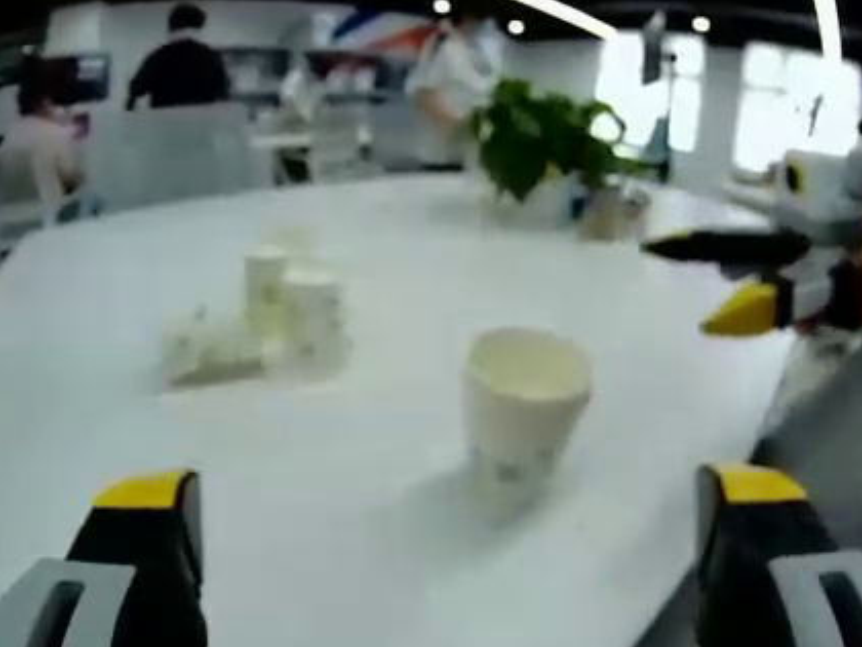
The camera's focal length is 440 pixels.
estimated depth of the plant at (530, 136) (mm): 763
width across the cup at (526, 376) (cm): 5.8
